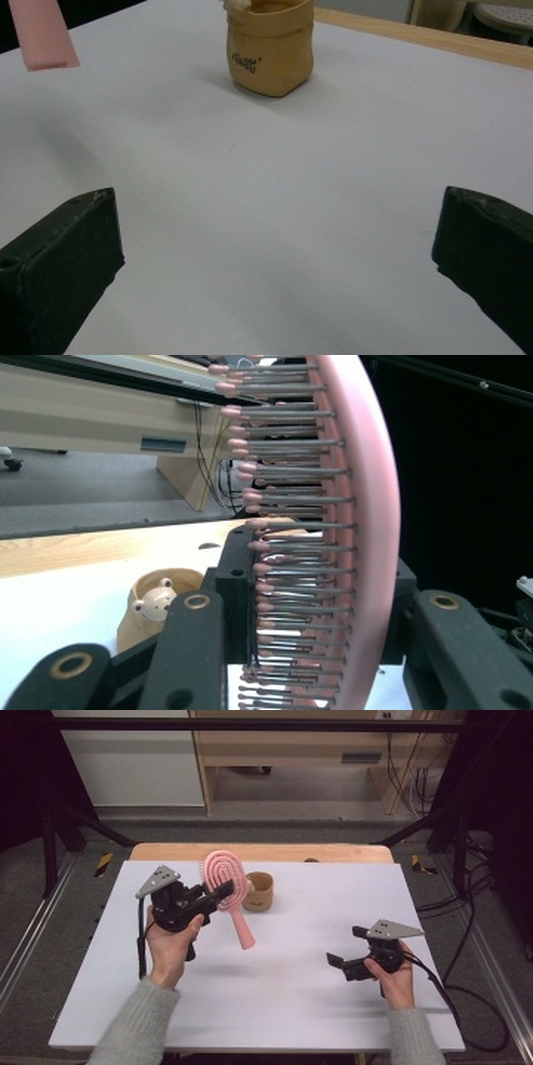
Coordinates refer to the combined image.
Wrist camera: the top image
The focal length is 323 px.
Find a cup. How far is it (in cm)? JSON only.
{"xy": [269, 45], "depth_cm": 26.8}
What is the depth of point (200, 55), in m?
0.39
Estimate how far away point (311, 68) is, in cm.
30.8
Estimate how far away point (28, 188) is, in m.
0.25
